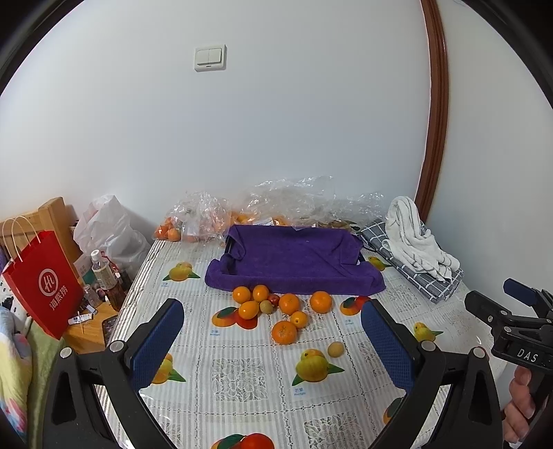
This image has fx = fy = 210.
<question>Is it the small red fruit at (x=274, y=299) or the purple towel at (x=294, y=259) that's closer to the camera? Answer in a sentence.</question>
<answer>In this photo, of the small red fruit at (x=274, y=299) and the purple towel at (x=294, y=259), the one closer to the camera is the small red fruit.</answer>
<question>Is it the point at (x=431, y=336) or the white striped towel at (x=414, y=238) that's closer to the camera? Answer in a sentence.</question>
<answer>In this photo, of the point at (x=431, y=336) and the white striped towel at (x=414, y=238), the one closer to the camera is the point at (x=431, y=336).</answer>
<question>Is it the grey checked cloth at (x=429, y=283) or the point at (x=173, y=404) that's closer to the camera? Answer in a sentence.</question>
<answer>In this photo, of the grey checked cloth at (x=429, y=283) and the point at (x=173, y=404), the one closer to the camera is the point at (x=173, y=404).</answer>
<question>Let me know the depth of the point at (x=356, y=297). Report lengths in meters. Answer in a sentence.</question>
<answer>Relative to the camera, the point at (x=356, y=297) sits at a depth of 0.418 m.</answer>
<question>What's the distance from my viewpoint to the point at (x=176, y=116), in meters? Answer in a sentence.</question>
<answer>The z-distance from the camera to the point at (x=176, y=116) is 0.494 m.</answer>
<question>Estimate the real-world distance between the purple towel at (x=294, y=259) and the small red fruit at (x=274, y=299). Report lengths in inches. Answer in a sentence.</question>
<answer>The segment joining the purple towel at (x=294, y=259) and the small red fruit at (x=274, y=299) has a length of 5.9 in.</answer>
